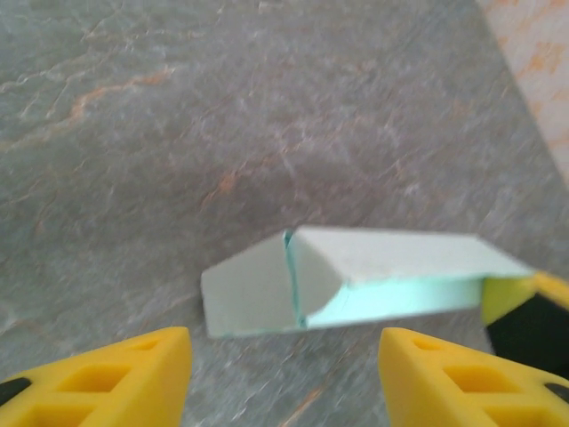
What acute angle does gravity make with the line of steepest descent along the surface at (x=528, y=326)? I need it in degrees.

1

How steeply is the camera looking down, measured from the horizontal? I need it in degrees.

56

